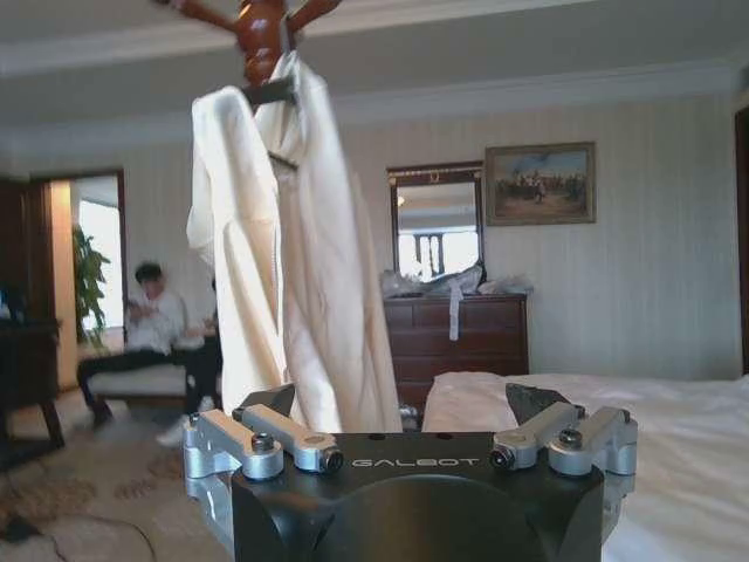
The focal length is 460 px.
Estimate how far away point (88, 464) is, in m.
2.635
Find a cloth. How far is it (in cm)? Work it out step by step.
Position in the image: (155, 333)
Endpoints: (156, 299), (156, 350)
Span in pixels = 350 − 299 = 51 px
True span ≈ 42.6 cm
Distance = focal length × true span / span in pixels = 460 × 42.6 / 51 = 384.2 cm
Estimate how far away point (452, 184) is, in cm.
360.6
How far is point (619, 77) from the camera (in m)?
3.450
